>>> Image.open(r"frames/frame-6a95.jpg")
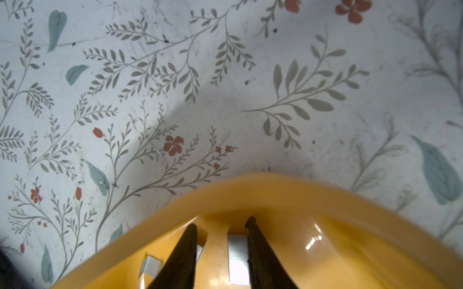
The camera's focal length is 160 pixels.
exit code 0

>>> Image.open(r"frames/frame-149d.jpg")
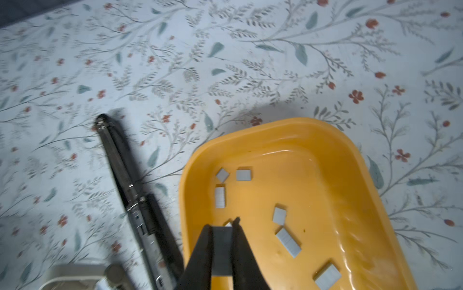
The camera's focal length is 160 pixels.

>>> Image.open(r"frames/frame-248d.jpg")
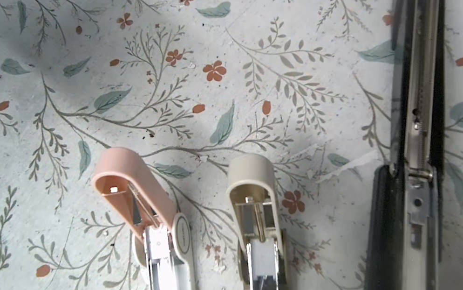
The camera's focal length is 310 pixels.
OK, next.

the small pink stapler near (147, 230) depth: 19 cm.
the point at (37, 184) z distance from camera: 24 cm.
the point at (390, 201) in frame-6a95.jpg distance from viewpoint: 9 cm.
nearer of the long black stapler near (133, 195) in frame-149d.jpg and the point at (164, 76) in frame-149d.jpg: The long black stapler near (133, 195) in frame-149d.jpg.
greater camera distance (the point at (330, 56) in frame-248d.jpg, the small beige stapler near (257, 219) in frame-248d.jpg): The point at (330, 56) in frame-248d.jpg.
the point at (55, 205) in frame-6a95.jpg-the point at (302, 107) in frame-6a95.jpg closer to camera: The point at (302, 107) in frame-6a95.jpg.
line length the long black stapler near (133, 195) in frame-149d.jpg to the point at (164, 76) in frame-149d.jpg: 18 cm.
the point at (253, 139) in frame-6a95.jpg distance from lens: 10 cm.
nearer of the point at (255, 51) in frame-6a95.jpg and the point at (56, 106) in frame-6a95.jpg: The point at (255, 51) in frame-6a95.jpg.
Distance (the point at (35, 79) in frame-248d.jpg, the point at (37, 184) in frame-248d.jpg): 9 cm.
